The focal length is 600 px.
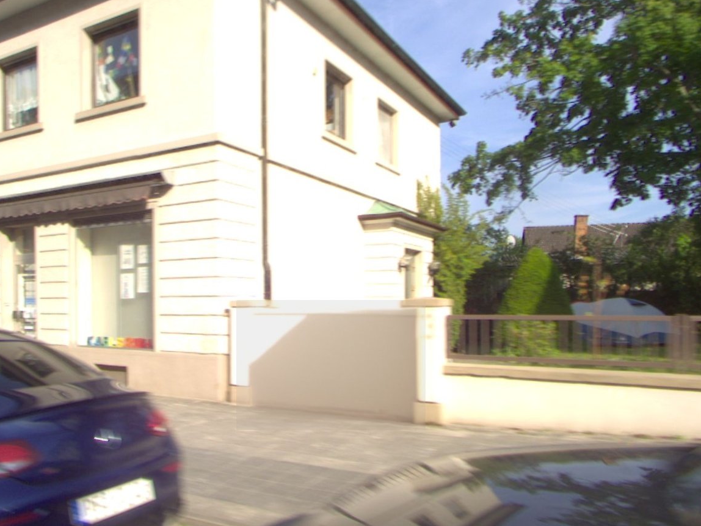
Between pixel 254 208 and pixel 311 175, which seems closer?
pixel 254 208

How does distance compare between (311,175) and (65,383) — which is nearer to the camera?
(65,383)

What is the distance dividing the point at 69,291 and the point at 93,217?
1.36 m

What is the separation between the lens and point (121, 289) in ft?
33.2

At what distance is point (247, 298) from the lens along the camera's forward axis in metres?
9.31

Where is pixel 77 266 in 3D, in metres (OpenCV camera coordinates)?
(-4.83, 0.03, 10.09)

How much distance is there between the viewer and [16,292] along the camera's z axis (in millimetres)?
11038

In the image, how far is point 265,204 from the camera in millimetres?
9778

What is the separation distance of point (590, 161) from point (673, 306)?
25.3ft

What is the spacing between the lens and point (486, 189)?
19.9 meters

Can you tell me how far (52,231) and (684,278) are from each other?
72.1 feet

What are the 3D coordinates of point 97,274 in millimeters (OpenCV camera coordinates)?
(-4689, 185, 10621)

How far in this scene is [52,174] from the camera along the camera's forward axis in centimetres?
1033

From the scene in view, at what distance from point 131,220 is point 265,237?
7.40ft

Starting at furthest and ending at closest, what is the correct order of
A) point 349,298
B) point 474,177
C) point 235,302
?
1. point 474,177
2. point 349,298
3. point 235,302

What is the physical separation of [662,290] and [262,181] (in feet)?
57.2

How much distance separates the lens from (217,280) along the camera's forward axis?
28.6ft

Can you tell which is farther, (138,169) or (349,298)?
(349,298)

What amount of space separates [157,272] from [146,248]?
0.96 metres

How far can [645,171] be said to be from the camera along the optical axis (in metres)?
17.7

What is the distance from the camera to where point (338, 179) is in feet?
40.2

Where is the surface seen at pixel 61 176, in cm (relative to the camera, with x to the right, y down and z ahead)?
(-516, -150, 1023)

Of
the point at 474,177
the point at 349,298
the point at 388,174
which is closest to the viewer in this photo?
the point at 349,298
